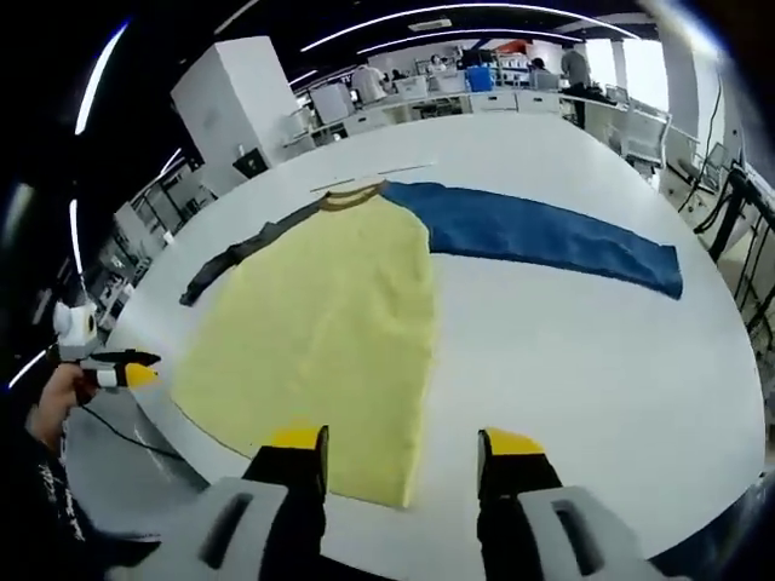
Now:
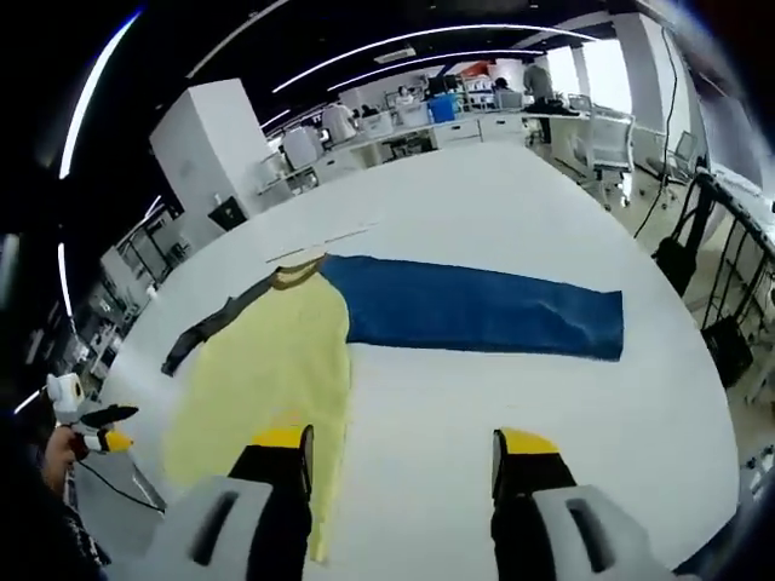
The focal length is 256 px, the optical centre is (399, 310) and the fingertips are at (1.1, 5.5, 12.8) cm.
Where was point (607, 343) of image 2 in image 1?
[671, 284]
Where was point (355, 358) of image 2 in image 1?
[438, 267]
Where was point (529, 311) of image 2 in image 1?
[606, 246]
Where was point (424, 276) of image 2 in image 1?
[503, 204]
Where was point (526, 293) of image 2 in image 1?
[601, 233]
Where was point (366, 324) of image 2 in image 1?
[447, 238]
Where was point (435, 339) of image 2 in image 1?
[525, 255]
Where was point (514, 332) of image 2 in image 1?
[597, 260]
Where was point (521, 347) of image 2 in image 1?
[605, 274]
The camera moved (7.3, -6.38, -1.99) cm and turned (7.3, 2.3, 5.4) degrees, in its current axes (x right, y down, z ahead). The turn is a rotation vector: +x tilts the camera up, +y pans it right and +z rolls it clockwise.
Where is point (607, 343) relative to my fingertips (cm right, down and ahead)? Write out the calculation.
Match in image 1: (671, 284)
Lens distortion: too large to triangulate
Depth by eye ≈ 18.0 cm
Right of the camera ≈ 19.5 cm
Down from the camera ≈ 3.1 cm
Offset = (right, down, depth) − fingertips = (19.5, 3.1, 18.0) − (1.1, 5.5, 12.8) = (18.4, -2.4, 5.2) cm
Would closing now pinch that exact spot? no
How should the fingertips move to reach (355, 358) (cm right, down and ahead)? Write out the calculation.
Match in image 1: (438, 267)
Lens distortion: small
Without the rotation = (438, 267) rotated by (-7.3, -2.3, -5.4) degrees = (424, 297)
Disparity in x = 424 − 355 = 69 px
Pixels from centre = 424 − 399 = 25 px
Depth = (focal length × move right − pixels from centre × move ahead) ÷ disparity = (256 × 7.3 − 25 × (-1.99)) ÷ 69 = (1868.8 − (-49.75)) ÷ 69 = 1918.55 ÷ 69 = 27.8 cm
Right of the camera ≈ -4.9 cm
Down from the camera ≈ 5.3 cm
Offset = (right, down, depth) − fingertips = (-4.9, 5.3, 27.8) − (1.1, 5.5, 12.8) = (-6.0, -0.2, 15.0) cm
Would closing now pinch that exact spot? no
